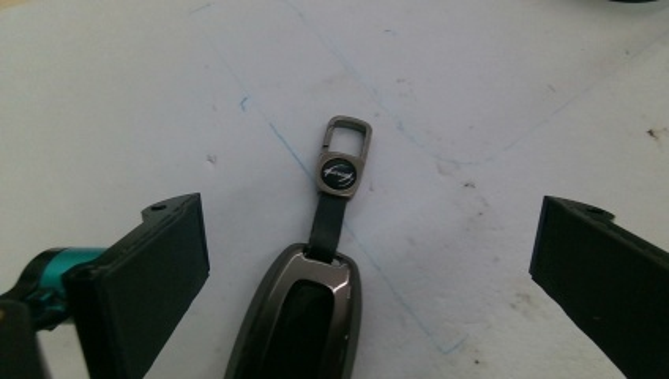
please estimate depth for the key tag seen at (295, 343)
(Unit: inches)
Roughly 4.5 in.
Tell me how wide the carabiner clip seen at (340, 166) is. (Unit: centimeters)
2.0 cm
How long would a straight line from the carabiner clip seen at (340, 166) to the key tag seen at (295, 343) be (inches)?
It comes to 2.9 in.
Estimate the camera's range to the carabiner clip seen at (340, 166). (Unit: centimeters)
15.1 cm.
